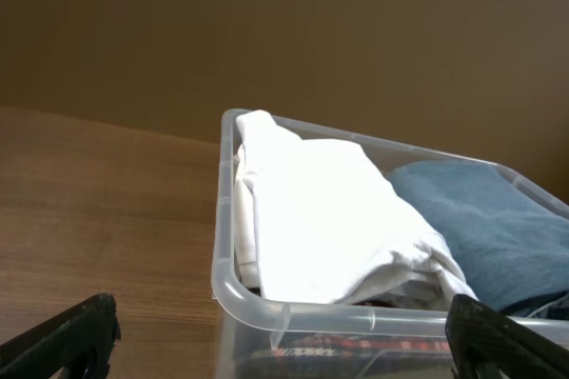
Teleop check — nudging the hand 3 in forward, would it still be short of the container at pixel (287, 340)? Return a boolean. False
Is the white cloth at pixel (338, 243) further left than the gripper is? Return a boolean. False
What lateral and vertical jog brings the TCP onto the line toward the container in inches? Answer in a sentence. Move the gripper 0.1 in to the right and 2.7 in down.
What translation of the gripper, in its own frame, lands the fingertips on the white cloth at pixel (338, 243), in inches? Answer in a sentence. The hand-frame displacement from the fingertips to the white cloth at pixel (338, 243) is 1.4 in to the right, 2.2 in down and 4.5 in forward.
